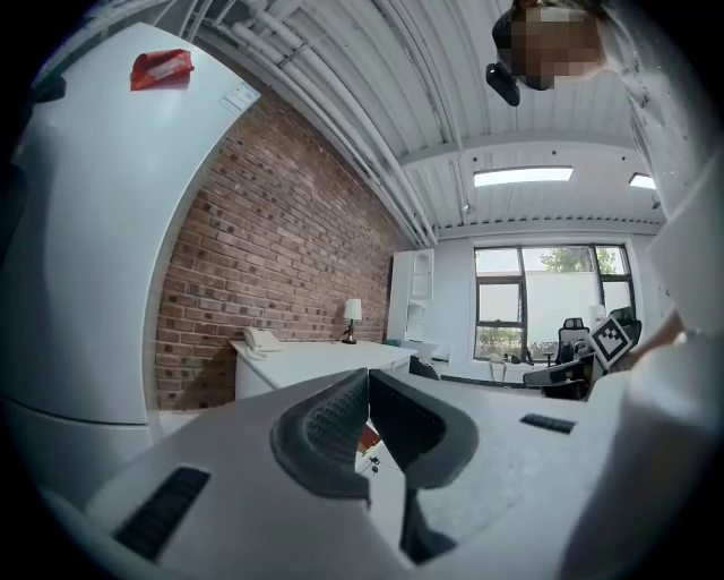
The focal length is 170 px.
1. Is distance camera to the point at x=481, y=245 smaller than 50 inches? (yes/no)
No.
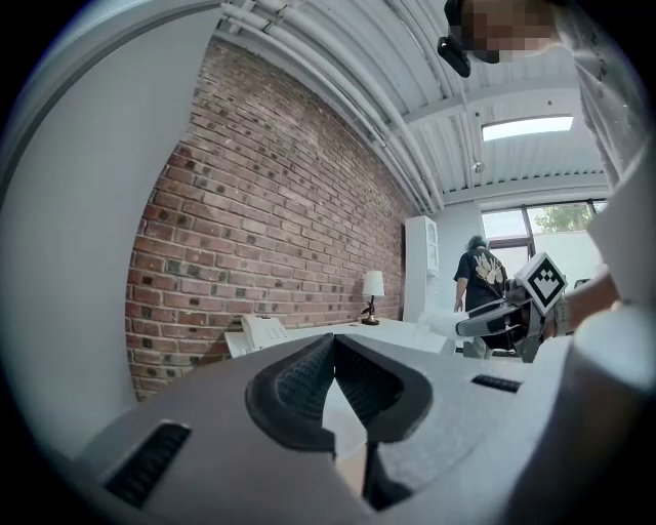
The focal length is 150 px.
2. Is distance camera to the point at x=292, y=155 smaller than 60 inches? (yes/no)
Yes.
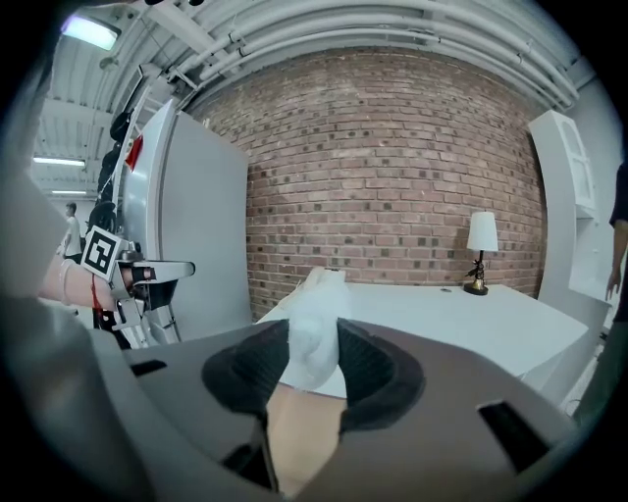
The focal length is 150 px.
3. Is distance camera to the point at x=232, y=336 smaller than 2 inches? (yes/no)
No.
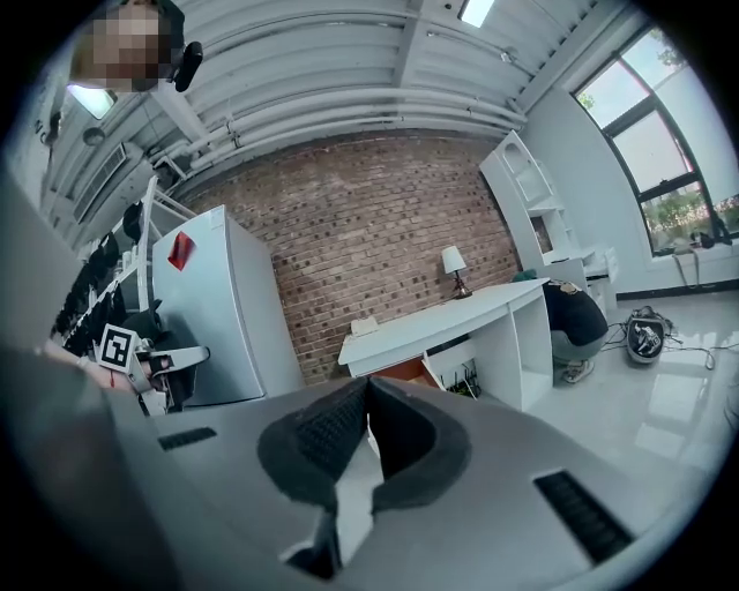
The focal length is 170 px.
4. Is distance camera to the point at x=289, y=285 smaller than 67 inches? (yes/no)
Yes.
